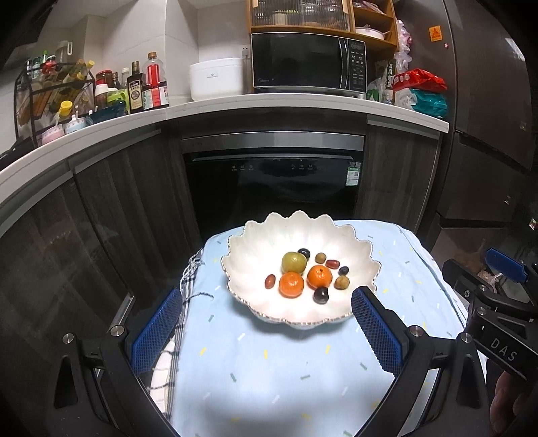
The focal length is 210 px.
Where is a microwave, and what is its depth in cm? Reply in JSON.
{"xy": [288, 61], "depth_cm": 56.1}
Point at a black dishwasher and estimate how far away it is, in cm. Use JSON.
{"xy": [241, 176], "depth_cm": 65.2}
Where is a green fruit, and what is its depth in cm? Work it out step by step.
Pixel: (294, 261)
Endpoints: (282, 261), (306, 263)
Size in the image = sqrt((306 - 282)**2 + (263 - 261)**2) = 24 px
Real size ~ 4.6 cm
Distance = focal length * real size / size in the image = 210 * 4.6 / 24 = 40.2 cm
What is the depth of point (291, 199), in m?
0.69
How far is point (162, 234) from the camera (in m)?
0.59
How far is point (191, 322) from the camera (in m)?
0.31
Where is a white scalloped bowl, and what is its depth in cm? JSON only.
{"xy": [255, 255], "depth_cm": 42.2}
